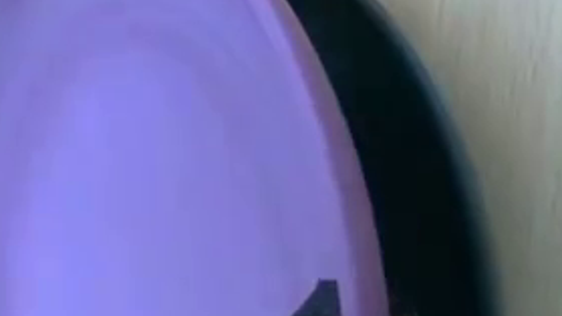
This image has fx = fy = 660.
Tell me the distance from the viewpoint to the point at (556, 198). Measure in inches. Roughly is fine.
5
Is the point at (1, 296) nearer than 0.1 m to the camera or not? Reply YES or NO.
NO
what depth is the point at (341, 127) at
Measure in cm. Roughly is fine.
9
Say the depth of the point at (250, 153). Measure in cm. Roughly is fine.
13
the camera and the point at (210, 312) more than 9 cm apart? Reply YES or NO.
YES
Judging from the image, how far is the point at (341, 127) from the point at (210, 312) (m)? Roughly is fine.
0.07
